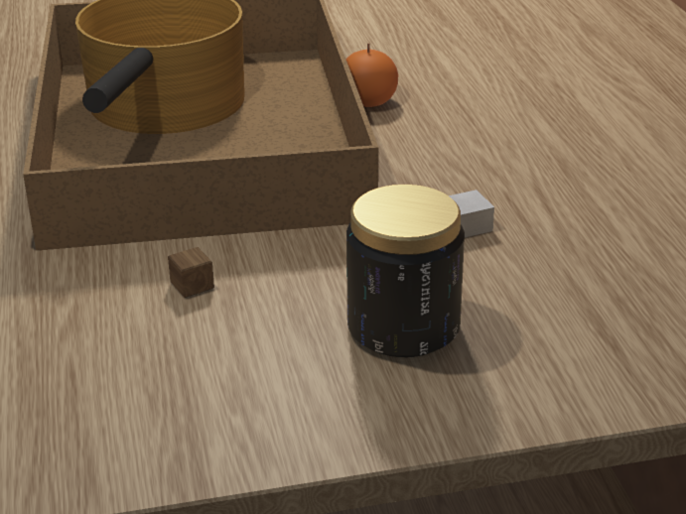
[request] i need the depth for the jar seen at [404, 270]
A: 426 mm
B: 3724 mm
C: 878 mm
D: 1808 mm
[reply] C
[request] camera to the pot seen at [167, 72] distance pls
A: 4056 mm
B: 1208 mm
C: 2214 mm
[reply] B
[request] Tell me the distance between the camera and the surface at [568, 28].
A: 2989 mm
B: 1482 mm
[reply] B
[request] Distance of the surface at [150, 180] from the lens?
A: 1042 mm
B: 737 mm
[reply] A
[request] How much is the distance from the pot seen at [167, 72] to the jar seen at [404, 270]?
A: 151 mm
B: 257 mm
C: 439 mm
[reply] C
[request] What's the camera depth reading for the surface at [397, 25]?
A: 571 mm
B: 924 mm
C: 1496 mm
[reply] C
